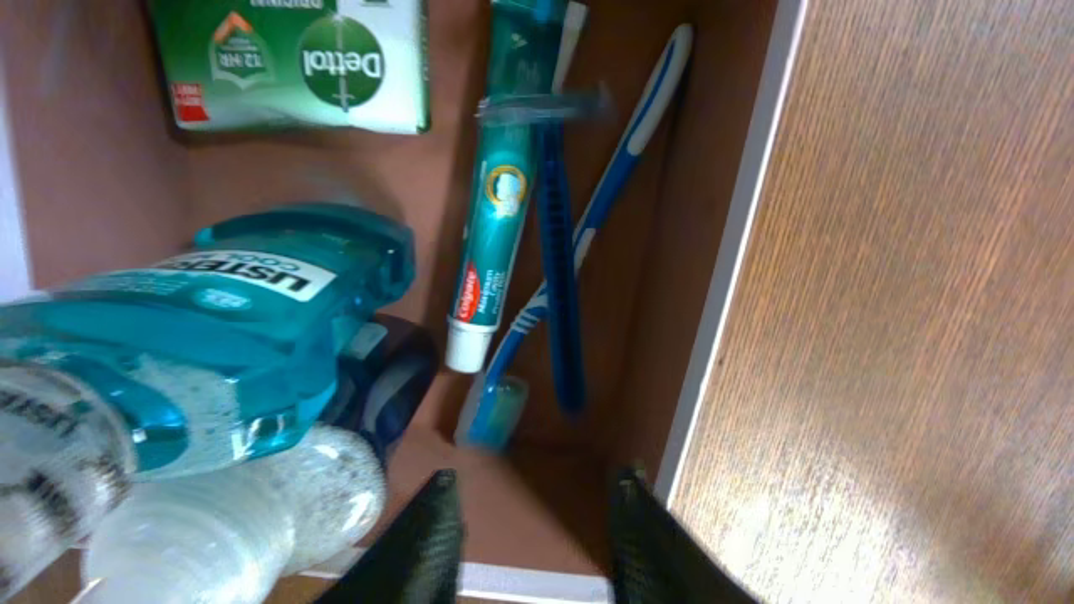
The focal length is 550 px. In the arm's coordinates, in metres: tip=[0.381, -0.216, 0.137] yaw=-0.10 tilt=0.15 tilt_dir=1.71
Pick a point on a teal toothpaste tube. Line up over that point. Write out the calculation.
Teal toothpaste tube: pixel (516, 76)
Spot straight below the gripper: (549, 286)
Offset right in the image ≈ -0.013 m
Offset up in the image ≈ 0.079 m
Image right, in the arm's axes = (cos(yaw), sin(yaw)) = (cos(-0.10), sin(-0.10)) = (0.995, -0.100)
Image up, in the arm's axes = (-sin(yaw), cos(yaw)) = (0.100, 0.995)
Move = offset right · image right + offset up · image up = -0.013 · (0.995, -0.100) + 0.079 · (0.100, 0.995) = (-0.005, 0.080) m
Target = tip + move = (0.381, -0.216) + (-0.005, 0.080) = (0.376, -0.136) m
Length of the move = √((-0.005)² + 0.080²) = 0.080 m
Lined up before the move (within 0.02 m)? 0.080 ≥ 0.02, so no
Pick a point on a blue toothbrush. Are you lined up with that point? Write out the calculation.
Blue toothbrush: pixel (497, 391)
Spot straight below the gripper: (549, 286)
Offset right in the image ≈ -0.021 m
Offset up in the image ≈ -0.047 m
Image right, in the arm's axes = (cos(yaw), sin(yaw)) = (cos(-0.10), sin(-0.10)) = (0.995, -0.100)
Image up, in the arm's axes = (-sin(yaw), cos(yaw)) = (0.100, 0.995)
Move = offset right · image right + offset up · image up = -0.021 · (0.995, -0.100) + (-0.047) · (0.100, 0.995) = (-0.026, -0.045) m
Target = tip + move = (0.381, -0.216) + (-0.026, -0.045) = (0.355, -0.261) m
Length of the move = √((-0.026)² + (-0.045)²) = 0.052 m
Lined up (within 0.02 m)? 0.052 ≥ 0.02, so no
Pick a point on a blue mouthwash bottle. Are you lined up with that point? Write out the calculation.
Blue mouthwash bottle: pixel (170, 358)
Spot straight below the gripper: (549, 286)
Offset right in the image ≈ -0.068 m
Offset up in the image ≈ 0.020 m, after correcting for the viewing angle (in raw pixels, the point is below the landing spot)
Image right, in the arm's axes = (cos(yaw), sin(yaw)) = (cos(-0.10), sin(-0.10)) = (0.995, -0.100)
Image up, in the arm's axes = (-sin(yaw), cos(yaw)) = (0.100, 0.995)
Move = offset right · image right + offset up · image up = -0.068 · (0.995, -0.100) + 0.020 · (0.100, 0.995) = (-0.066, 0.027) m
Target = tip + move = (0.381, -0.216) + (-0.066, 0.027) = (0.315, -0.189) m
Length of the move = √((-0.066)² + 0.027²) = 0.071 m
Lined up (within 0.02 m)? 0.071 ≥ 0.02, so no
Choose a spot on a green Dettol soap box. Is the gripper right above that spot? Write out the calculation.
Green Dettol soap box: pixel (274, 61)
Spot straight below the gripper: (549, 286)
Offset right in the image ≈ -0.091 m
Offset up in the image ≈ 0.082 m
Image right, in the arm's axes = (cos(yaw), sin(yaw)) = (cos(-0.10), sin(-0.10)) = (0.995, -0.100)
Image up, in the arm's axes = (-sin(yaw), cos(yaw)) = (0.100, 0.995)
Move = offset right · image right + offset up · image up = -0.091 · (0.995, -0.100) + 0.082 · (0.100, 0.995) = (-0.082, 0.091) m
Target = tip + move = (0.381, -0.216) + (-0.082, 0.091) = (0.299, -0.125) m
Length of the move = √((-0.082)² + 0.091²) = 0.122 m
Lined up (within 0.02 m)? 0.122 ≥ 0.02, so no
